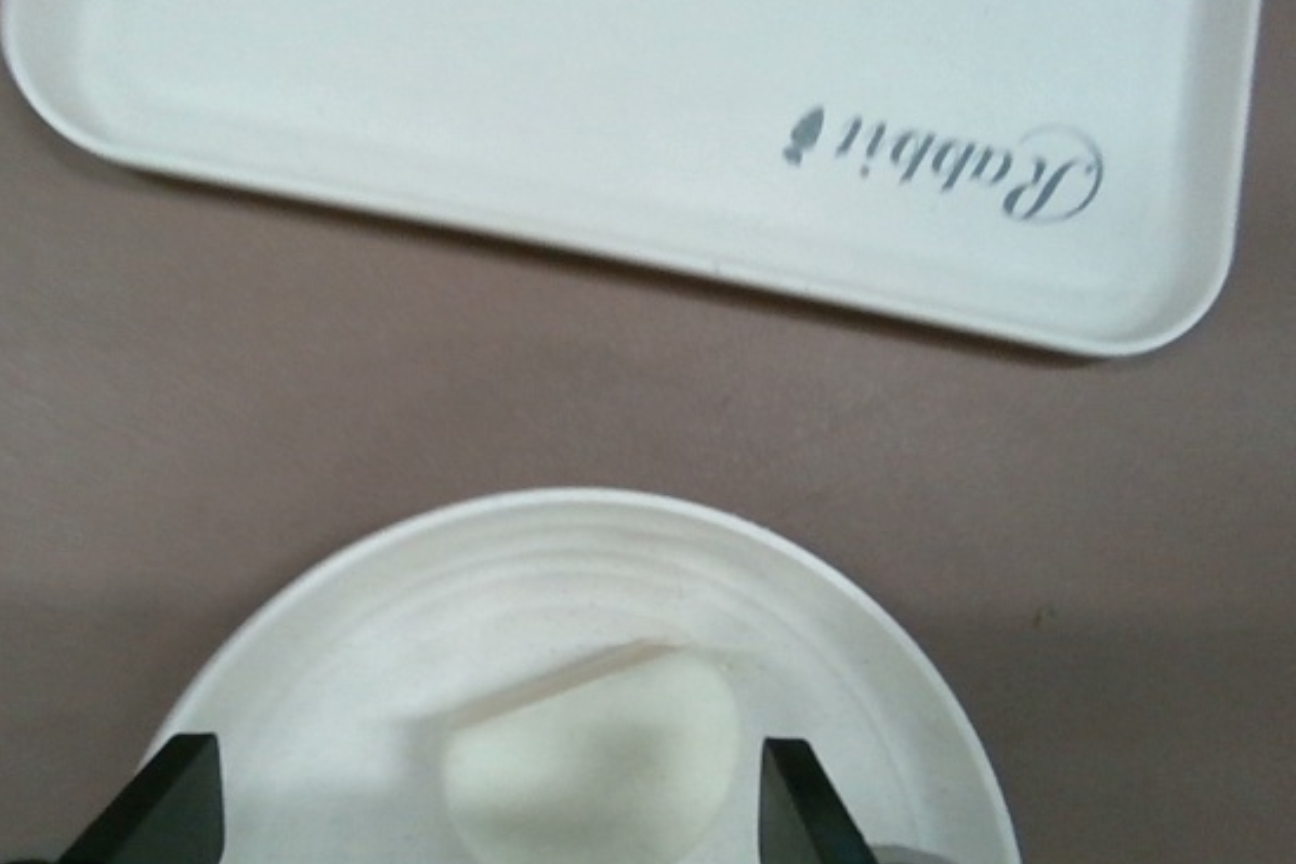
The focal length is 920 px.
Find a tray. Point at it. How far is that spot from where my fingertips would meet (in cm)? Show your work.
Where the fingertips would meet: at (490, 792), depth ≈ 16.4 cm
Tray: at (496, 62), depth ≈ 22.8 cm
Ahead = object depth - fingertip depth = 22.8 - 16.4 = 6.4 cm
Right of the fingertips ≈ -0.2 cm
Down from the fingertips ≈ -15.8 cm
Distance = sqrt(ahead^2 + right^2 + down^2) = sqrt(6.4^2 + (-0.2)^2 + (-15.8)^2) = 17.0 cm
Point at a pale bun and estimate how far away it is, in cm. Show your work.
Position in the image: (588, 782)
Edges: (453, 832), (742, 721)
Size in pixels = sqrt((742 - 453)^2 + (832 - 721)^2) = 310 px
True size ≈ 6.4 cm
Depth = focal length * true size / size in pixels = 920 * 6.4 / 310 = 19.0 cm
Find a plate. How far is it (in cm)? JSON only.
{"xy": [308, 699], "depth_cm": 20.4}
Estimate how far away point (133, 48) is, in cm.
21.9
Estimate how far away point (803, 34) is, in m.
0.238
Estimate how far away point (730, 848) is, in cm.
21.1
